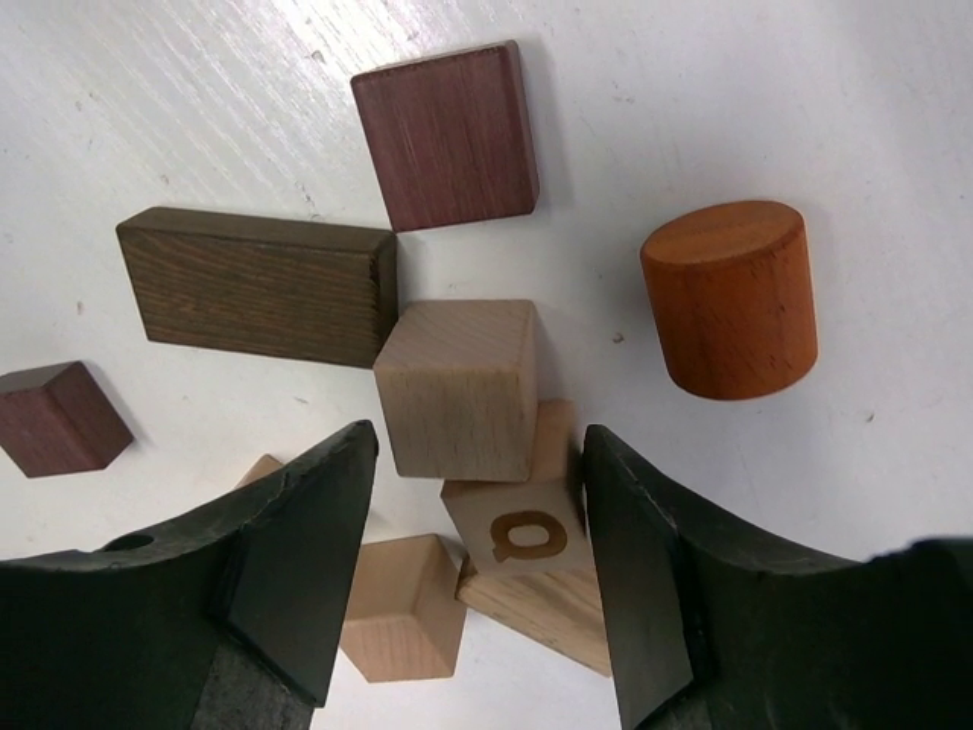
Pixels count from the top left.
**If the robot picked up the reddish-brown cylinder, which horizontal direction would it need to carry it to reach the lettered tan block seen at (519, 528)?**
left

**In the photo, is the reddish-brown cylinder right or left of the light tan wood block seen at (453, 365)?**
right

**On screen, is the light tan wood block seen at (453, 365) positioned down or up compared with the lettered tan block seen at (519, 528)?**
up

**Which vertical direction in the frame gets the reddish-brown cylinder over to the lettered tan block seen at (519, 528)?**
down

